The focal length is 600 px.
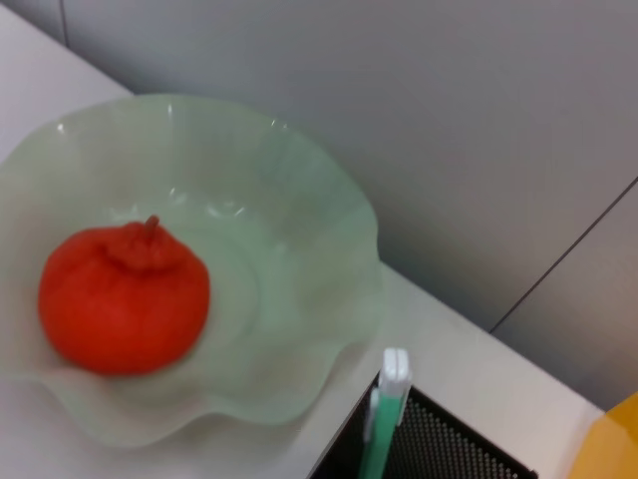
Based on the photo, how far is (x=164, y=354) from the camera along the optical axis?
12.01 inches

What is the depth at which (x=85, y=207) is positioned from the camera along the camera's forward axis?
14.01 inches

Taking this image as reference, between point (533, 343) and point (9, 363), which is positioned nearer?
point (9, 363)

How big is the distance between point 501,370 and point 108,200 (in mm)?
263

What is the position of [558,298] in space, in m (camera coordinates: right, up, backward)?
(0.150, -0.037, -0.391)

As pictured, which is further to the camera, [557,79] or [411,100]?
[411,100]

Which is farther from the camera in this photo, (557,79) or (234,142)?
(234,142)

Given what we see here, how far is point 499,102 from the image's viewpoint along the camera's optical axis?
322 millimetres

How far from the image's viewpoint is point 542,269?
15.05 inches

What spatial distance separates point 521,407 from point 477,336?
0.162ft

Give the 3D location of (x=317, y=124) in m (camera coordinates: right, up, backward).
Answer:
(-0.006, 0.078, -0.402)

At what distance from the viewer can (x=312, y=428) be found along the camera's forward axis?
12.98 inches

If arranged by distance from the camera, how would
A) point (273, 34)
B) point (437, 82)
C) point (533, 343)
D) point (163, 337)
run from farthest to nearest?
1. point (533, 343)
2. point (273, 34)
3. point (437, 82)
4. point (163, 337)

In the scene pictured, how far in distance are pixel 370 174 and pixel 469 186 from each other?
0.069 meters

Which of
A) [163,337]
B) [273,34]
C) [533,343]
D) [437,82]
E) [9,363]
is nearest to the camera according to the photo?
[9,363]

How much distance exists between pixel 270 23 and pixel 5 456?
0.901 ft

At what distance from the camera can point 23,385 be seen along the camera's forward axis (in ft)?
1.020

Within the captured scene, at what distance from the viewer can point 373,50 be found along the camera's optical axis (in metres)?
0.342

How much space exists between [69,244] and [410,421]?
180 mm

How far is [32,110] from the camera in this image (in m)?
0.417

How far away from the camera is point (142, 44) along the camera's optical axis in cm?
44.4

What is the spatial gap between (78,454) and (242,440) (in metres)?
0.080

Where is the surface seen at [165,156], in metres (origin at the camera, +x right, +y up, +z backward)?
(-0.100, 0.053, -0.378)
